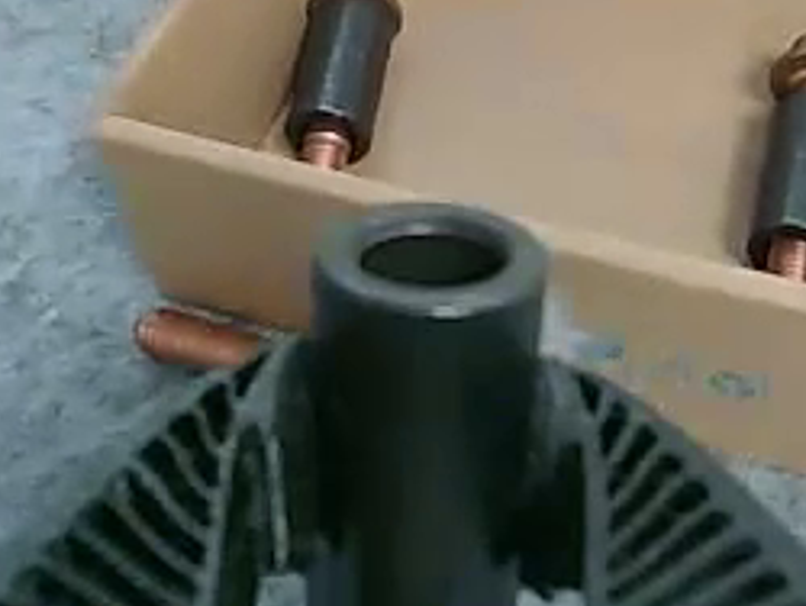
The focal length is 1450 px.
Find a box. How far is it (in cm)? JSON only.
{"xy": [788, 388], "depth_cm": 23.4}
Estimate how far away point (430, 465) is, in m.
0.110
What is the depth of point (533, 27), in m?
0.330
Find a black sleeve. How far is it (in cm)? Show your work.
Location: (423, 420)
Endpoints: (282, 423), (541, 456)
Size in the image = √((541 − 282)² + (456 − 423)²) = 261 px
Real size ≈ 2.1 cm
Depth = focal length × real size ÷ size in the image = 1450 × 2.1 ÷ 261 = 11.7 cm
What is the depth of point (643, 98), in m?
0.313
